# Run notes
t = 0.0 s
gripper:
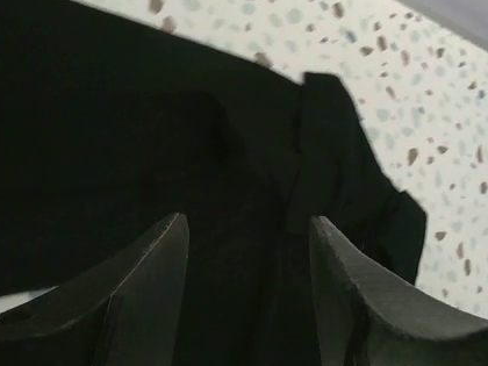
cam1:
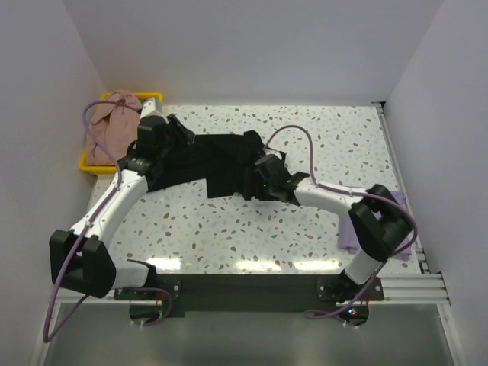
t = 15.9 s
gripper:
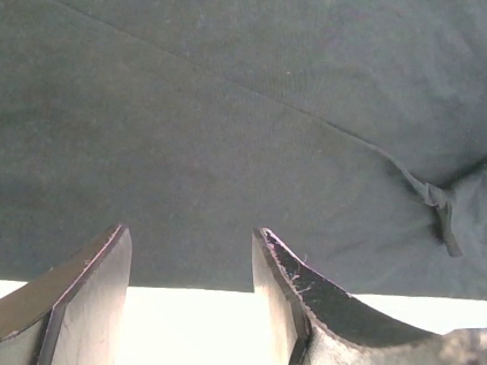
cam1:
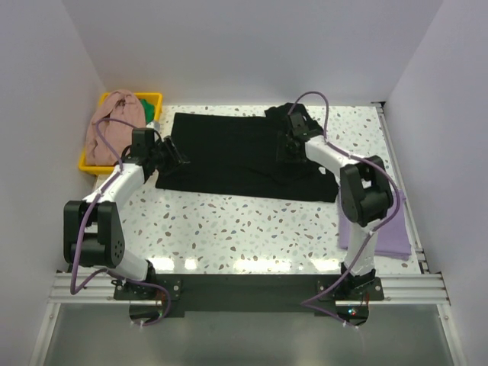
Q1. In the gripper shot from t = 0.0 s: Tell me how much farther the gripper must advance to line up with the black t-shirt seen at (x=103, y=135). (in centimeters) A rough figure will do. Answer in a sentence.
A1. The along-axis distance from the fingertips to the black t-shirt seen at (x=103, y=135) works out to 16 centimetres.

